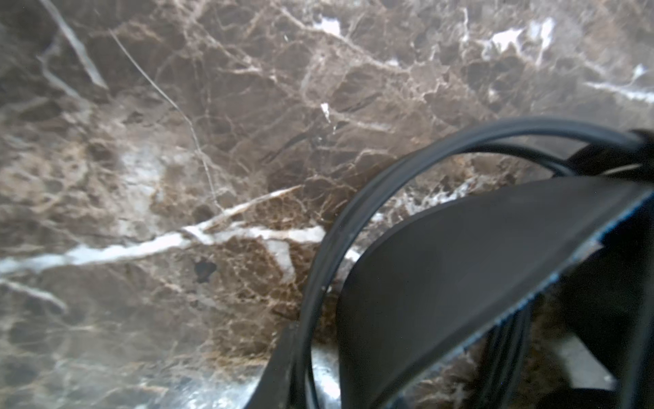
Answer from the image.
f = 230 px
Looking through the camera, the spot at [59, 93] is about 3.1 inches away.
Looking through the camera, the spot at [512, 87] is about 4.8 inches away.
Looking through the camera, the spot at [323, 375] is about 4.0 inches away.
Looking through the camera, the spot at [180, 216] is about 3.5 inches away.
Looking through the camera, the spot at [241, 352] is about 3.7 inches away.
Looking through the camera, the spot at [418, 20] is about 4.2 inches away.
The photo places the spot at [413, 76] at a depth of 4.3 inches.
